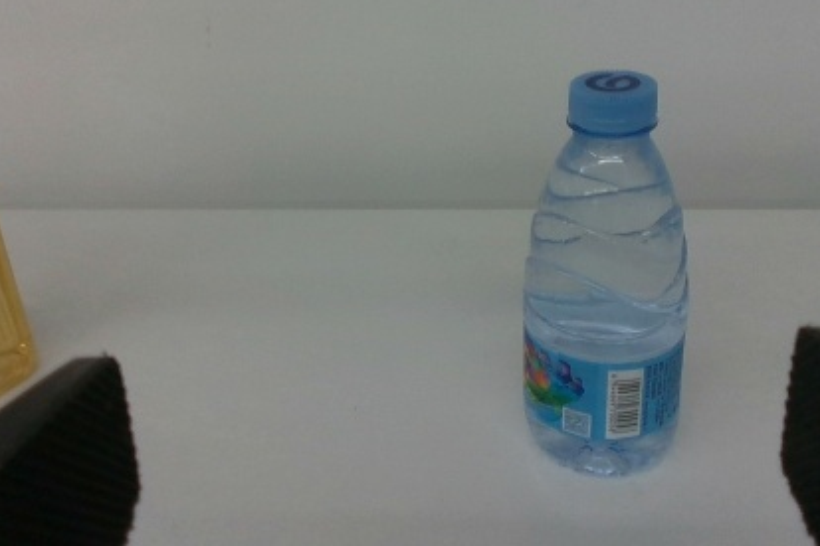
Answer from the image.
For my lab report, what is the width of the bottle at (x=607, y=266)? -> 6.1 cm, roughly.
